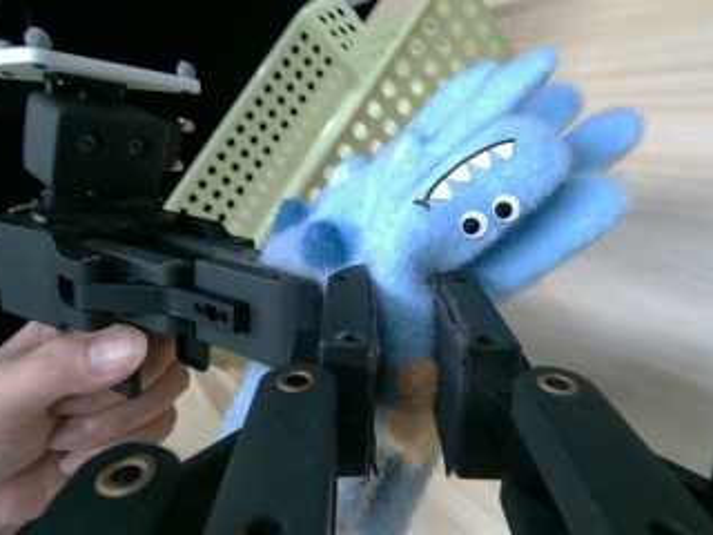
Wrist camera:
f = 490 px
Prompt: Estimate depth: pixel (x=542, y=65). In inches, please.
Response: 3.6 in or so.

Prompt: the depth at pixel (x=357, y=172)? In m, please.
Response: The camera is 0.111 m from pixel (x=357, y=172).

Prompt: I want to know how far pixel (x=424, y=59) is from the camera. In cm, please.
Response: 28.4 cm or so.

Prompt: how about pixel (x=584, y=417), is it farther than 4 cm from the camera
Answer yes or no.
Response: yes

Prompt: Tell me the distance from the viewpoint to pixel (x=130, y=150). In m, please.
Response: Approximately 0.189 m.

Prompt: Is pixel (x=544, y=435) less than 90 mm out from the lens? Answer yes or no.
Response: yes

